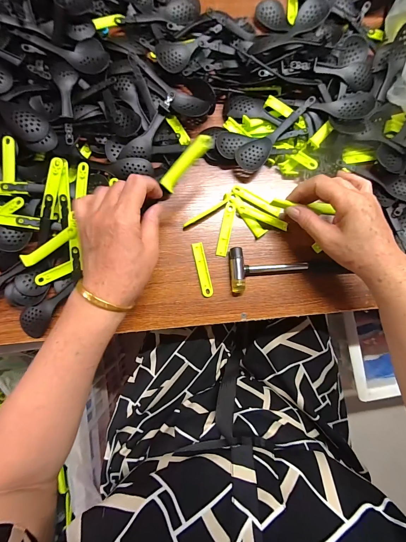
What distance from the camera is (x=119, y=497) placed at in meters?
0.200

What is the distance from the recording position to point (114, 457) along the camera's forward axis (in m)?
0.405

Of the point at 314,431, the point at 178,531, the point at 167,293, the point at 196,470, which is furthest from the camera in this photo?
the point at 314,431

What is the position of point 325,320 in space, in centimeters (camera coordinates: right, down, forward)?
(21.3, 8.6, 46.6)

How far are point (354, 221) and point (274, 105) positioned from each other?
21.3cm

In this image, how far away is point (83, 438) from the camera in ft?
1.857

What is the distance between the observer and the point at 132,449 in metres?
0.406

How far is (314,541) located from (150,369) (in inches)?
11.76

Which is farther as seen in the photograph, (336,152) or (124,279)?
(336,152)

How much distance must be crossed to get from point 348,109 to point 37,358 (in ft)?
1.599

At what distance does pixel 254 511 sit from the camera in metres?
0.198

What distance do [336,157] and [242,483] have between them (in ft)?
1.331

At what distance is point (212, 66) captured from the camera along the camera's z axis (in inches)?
14.81

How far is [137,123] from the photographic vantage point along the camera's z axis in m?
0.372

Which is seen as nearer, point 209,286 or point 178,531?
point 178,531

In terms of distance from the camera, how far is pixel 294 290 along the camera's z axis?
378 mm

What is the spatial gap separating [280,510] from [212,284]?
23.8 cm

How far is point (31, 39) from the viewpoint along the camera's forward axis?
351 millimetres

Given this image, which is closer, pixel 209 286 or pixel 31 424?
pixel 31 424

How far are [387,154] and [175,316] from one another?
0.372m

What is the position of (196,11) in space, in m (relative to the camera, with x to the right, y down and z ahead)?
(-0.009, -0.386, 0.399)

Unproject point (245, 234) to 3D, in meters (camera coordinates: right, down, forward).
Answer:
(0.062, -0.053, 0.386)

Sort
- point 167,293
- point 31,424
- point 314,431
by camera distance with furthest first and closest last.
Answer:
point 314,431 > point 167,293 > point 31,424
